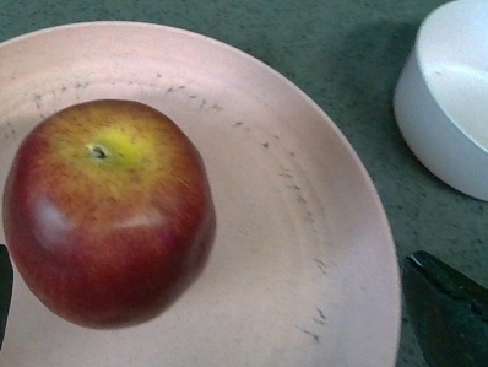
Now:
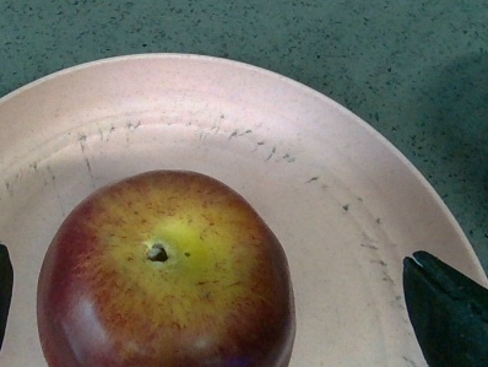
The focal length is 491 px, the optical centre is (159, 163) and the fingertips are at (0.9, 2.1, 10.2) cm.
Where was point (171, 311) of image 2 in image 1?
[108, 190]
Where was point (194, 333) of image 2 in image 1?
[126, 204]
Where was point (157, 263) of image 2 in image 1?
[97, 159]
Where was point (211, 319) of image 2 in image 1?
[139, 194]
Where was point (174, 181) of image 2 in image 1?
[110, 104]
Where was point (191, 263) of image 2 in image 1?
[124, 159]
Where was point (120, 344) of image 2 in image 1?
[68, 215]
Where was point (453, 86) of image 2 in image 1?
[356, 48]
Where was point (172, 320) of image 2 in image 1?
[109, 196]
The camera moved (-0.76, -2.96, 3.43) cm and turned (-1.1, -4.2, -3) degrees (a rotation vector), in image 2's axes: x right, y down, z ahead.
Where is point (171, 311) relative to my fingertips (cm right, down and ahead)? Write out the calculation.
Same point in image 1: (108, 190)
Lens distortion: small
With the camera's turn undone = (108, 190) rotated by (1.1, 4.2, 3) degrees = (143, 179)
Disparity in y = 179 − 311 = -132 px
Pixels from centre = 179 − 163 = 16 px
Depth = (focal length × move down − pixels from centre × move ahead) / disparity = (491 × (-2.96) − 16 × 3.43) / (-132) = (-1453.36 − 54.88) / (-132) = -1508.24 / (-132) = 11.4 cm
Right of the camera = (x − centre x) × depth / focal length = (171 − 159) × 11.4 / 491 = 0.3 cm
Down from the camera = (y − centre y) × depth / focal length = (311 − 163) × 11.4 / 491 = 3.4 cm
Offset = (right, down, depth) − fingertips = (0.3, 3.4, 11.4) − (0.9, 2.1, 10.2) = (-0.6, 1.3, 1.2) cm
Between the fingers? maybe
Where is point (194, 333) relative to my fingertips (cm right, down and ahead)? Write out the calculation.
Same point in image 1: (126, 204)
Lens distortion: small
With the camera's turn undone = (126, 204) rotated by (1.1, 4.2, 3) degrees = (160, 194)
Disparity in y = 194 − 333 = -139 px
Pixels from centre = 194 − 163 = 31 px
Depth = (focal length × move down − pixels from centre × move ahead) / disparity = (491 × (-2.96) − 31 × 3.43) / (-139) = (-1453.36 − 106.33) / (-139) = -1559.69 / (-139) = 11.2 cm
Right of the camera = (x − centre x) × depth / focal length = (194 − 159) × 11.2 / 491 = 0.8 cm
Down from the camera = (y − centre y) × depth / focal length = (333 − 163) × 11.2 / 491 = 3.9 cm
Offset = (right, down, depth) − fingertips = (0.8, 3.9, 11.2) − (0.9, 2.1, 10.2) = (-0.1, 1.8, 1.0) cm
Between the fingers? no
